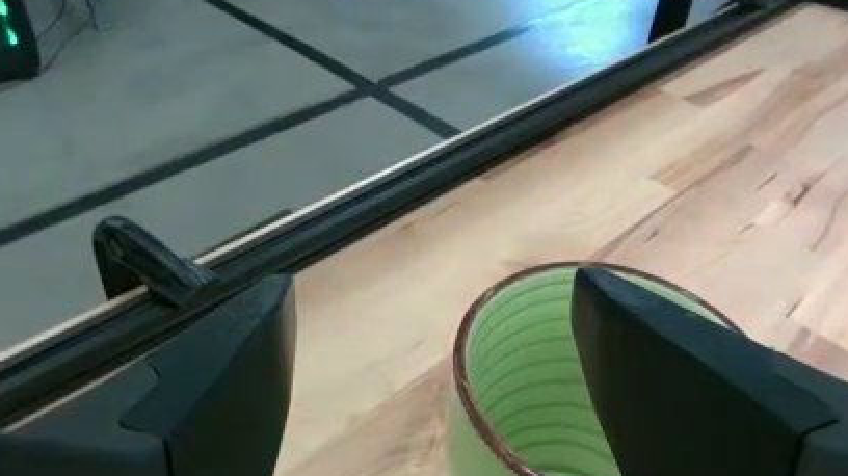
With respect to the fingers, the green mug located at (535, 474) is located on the right.
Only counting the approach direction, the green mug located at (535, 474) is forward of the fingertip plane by 3.3 centimeters.
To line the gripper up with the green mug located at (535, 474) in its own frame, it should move 3.0 centimeters right and 6.7 centimeters down.
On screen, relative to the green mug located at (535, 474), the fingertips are higher.
